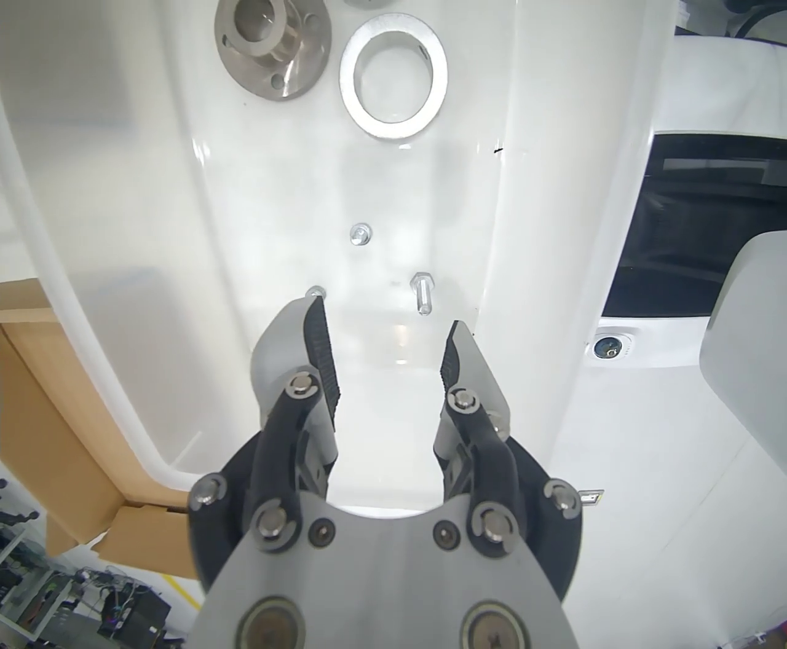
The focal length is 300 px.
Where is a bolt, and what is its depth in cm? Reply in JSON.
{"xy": [422, 291], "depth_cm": 19.1}
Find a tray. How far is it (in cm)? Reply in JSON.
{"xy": [400, 183], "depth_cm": 16.4}
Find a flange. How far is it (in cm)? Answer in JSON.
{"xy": [271, 46], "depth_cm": 12.1}
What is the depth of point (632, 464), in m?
1.26
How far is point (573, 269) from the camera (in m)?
0.18
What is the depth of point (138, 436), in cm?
13.5
